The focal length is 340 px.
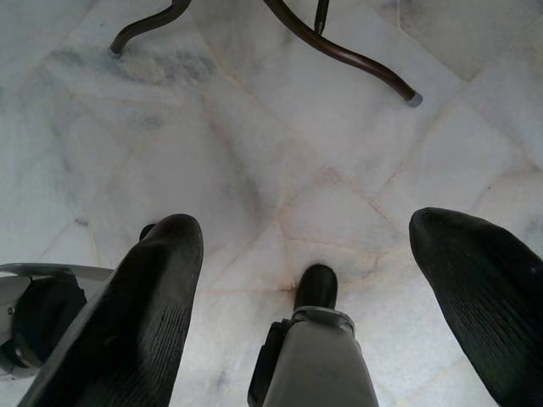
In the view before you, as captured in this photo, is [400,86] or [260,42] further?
[260,42]

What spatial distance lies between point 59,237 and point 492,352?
81.6 centimetres

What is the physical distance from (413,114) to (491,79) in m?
0.162

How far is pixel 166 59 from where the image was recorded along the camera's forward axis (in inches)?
28.75

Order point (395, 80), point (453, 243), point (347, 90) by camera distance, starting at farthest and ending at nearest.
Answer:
point (347, 90)
point (395, 80)
point (453, 243)

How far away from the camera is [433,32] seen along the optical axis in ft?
2.212

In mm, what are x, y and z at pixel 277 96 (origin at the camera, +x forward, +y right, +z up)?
(692, 11, 213)

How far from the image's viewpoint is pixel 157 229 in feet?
0.299

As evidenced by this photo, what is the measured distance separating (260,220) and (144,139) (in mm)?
300

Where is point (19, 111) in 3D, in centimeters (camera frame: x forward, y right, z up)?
(77.2, -57.1, 20.5)

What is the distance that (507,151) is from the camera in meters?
0.631

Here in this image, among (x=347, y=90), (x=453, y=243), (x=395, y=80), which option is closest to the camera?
(x=453, y=243)

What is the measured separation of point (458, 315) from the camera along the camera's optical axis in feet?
0.260

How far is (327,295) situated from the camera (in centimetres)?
59.8

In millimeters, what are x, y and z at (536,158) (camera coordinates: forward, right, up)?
(624, 485, 79)

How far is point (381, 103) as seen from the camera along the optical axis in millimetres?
667

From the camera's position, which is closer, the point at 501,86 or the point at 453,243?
the point at 453,243

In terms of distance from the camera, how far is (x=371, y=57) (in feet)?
2.232

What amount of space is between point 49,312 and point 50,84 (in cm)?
64.5

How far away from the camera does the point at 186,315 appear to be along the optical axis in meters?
0.085

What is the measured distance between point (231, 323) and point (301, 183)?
0.299 metres

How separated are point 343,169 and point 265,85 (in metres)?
0.233

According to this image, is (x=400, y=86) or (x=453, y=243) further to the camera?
(x=400, y=86)
